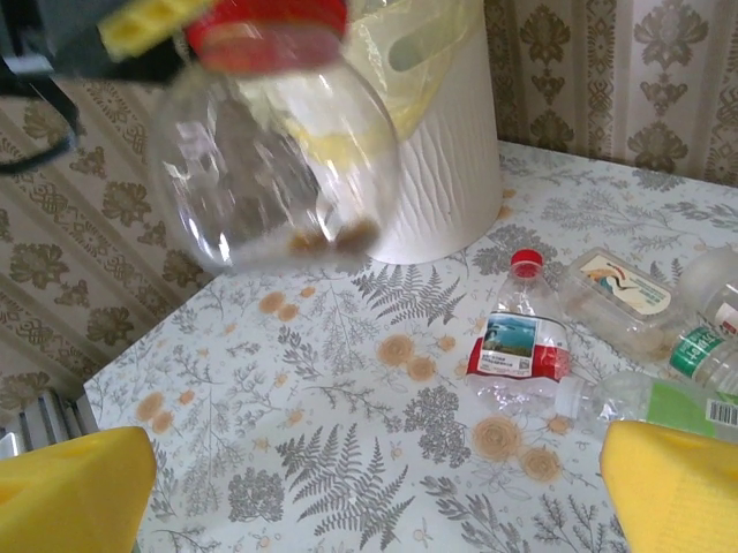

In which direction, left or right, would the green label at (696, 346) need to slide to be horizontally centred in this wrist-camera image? Left
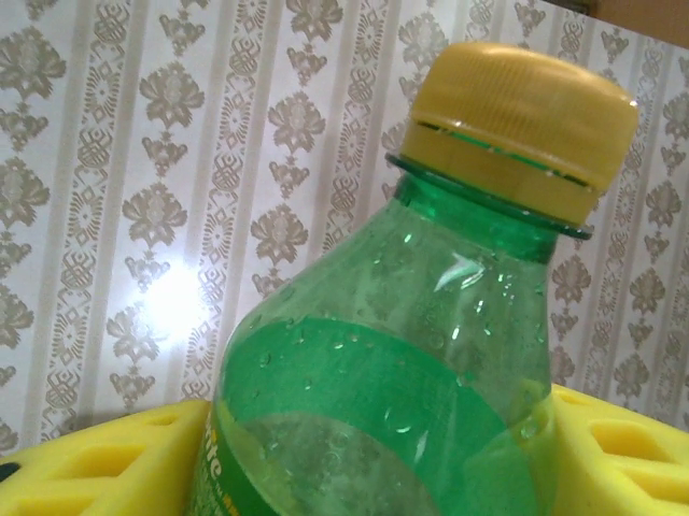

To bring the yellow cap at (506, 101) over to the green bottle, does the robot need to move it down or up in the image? Down
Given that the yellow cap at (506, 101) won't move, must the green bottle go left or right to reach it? Right
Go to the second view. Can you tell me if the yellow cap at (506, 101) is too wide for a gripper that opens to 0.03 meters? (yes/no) No
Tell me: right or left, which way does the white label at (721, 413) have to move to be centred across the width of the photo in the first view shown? Left
